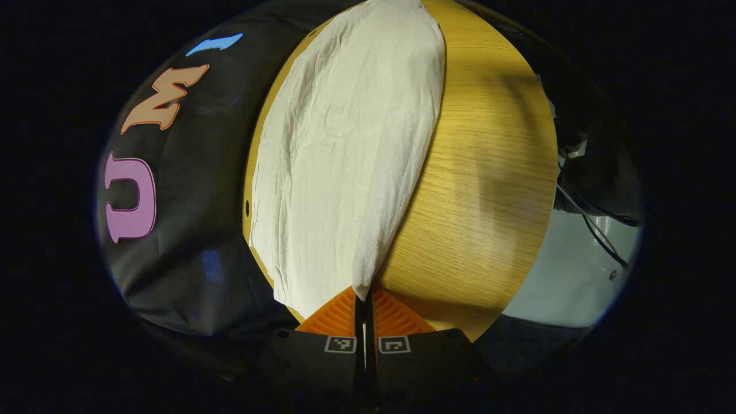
viewer distance to the wooden table at [477, 172]	3.3 inches
less depth (pixel [401, 293] vs pixel [328, 140])	pixel [401, 293]
which nearer pixel [309, 107] vs pixel [508, 199]	pixel [508, 199]
3D dist pixel [316, 193] to the wooden table at [477, 172]	5.8 inches
3D dist pixel [508, 199] to pixel [227, 188]	27.4 inches
pixel [328, 140] to pixel [309, 107] straight line	3.5 inches
Distance (pixel [397, 260], pixel [401, 293])	1.2 inches
distance camera to pixel [316, 193]	7.2 inches
